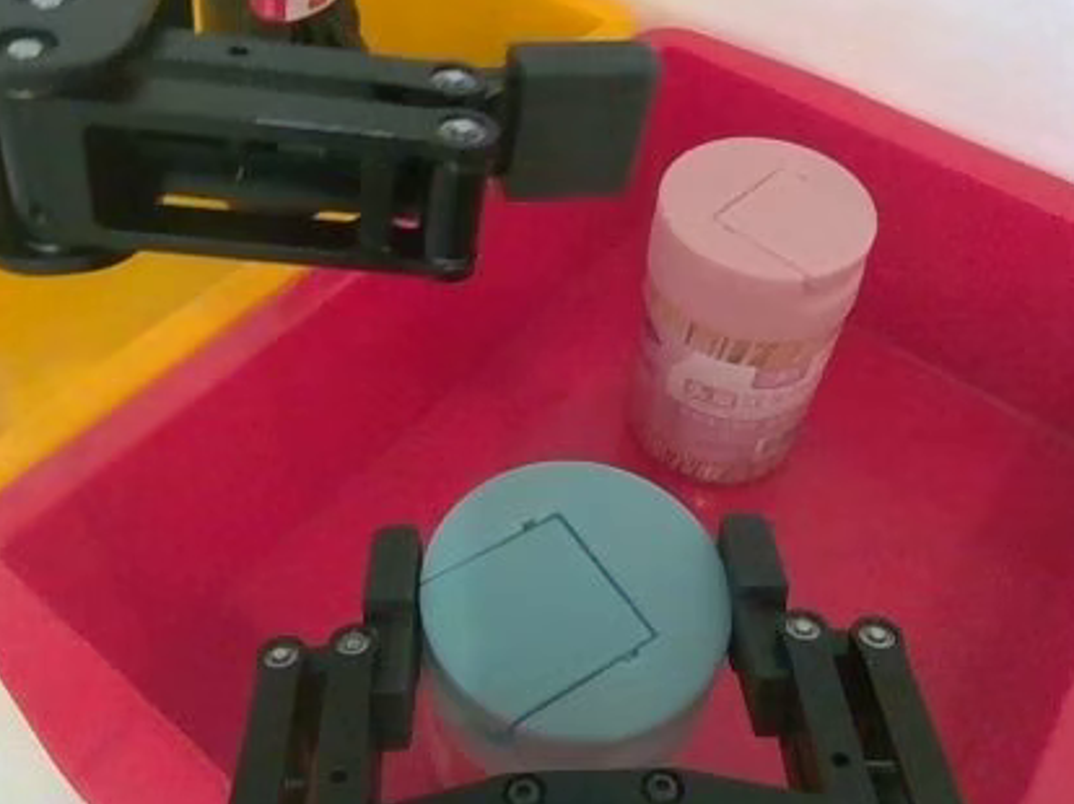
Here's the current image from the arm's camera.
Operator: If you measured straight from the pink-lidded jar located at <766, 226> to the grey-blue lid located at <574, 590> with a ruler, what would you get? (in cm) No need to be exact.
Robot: 10
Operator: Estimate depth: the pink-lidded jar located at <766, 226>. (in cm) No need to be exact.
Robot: 23
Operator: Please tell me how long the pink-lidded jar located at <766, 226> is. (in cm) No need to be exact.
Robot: 9
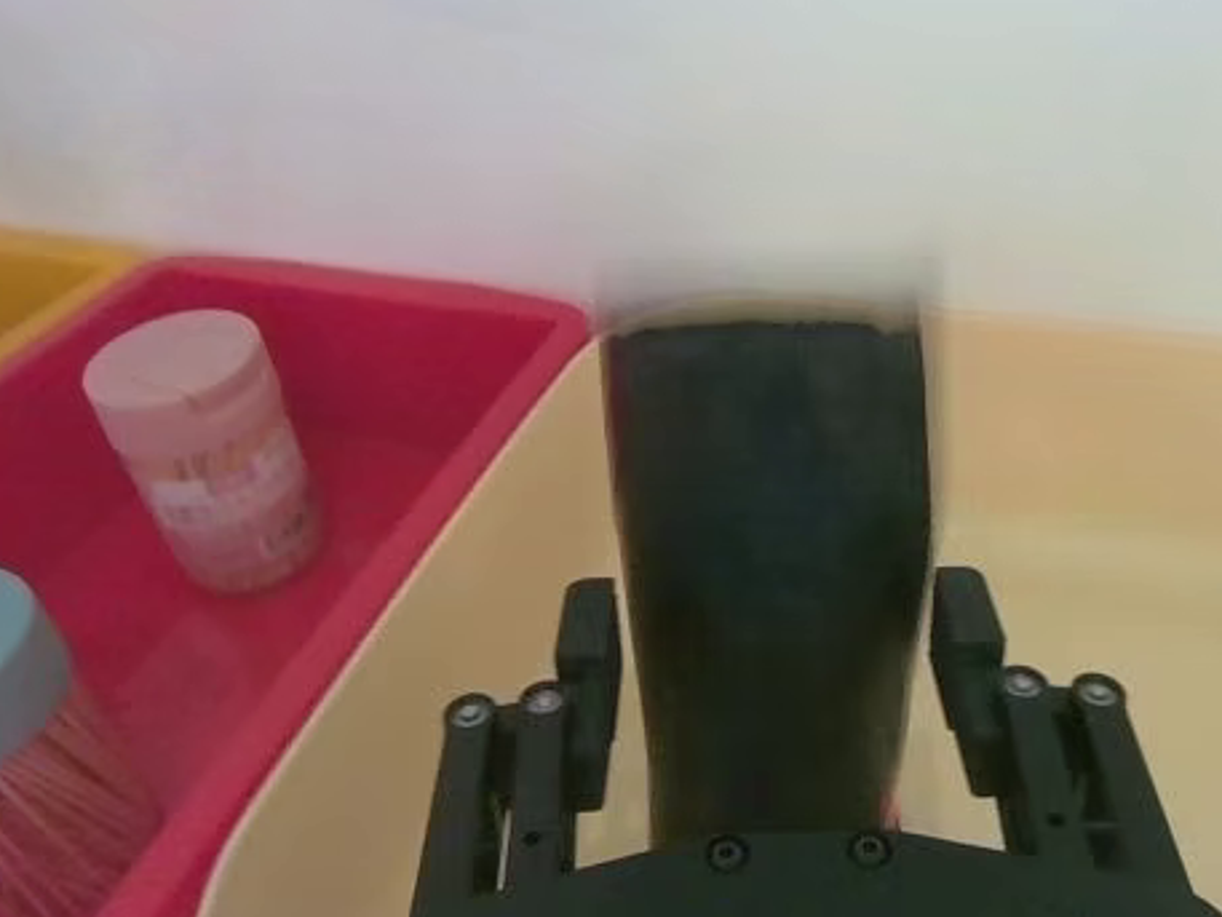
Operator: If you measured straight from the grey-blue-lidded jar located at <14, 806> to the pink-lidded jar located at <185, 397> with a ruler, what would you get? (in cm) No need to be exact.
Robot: 11
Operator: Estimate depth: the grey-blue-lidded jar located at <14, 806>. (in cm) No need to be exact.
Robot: 23
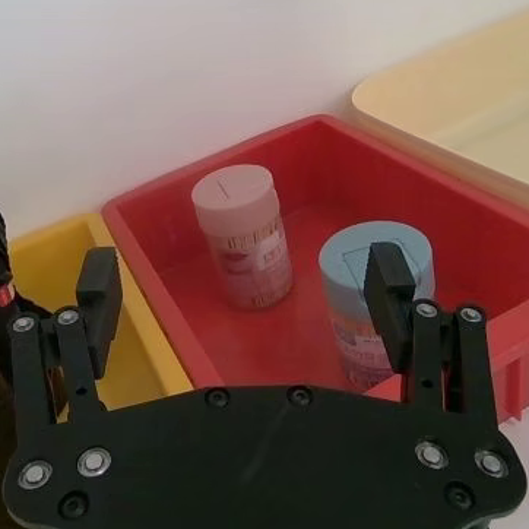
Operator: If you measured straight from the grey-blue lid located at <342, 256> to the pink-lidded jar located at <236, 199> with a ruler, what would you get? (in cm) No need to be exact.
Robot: 9
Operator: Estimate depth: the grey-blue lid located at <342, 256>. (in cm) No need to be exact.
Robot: 27
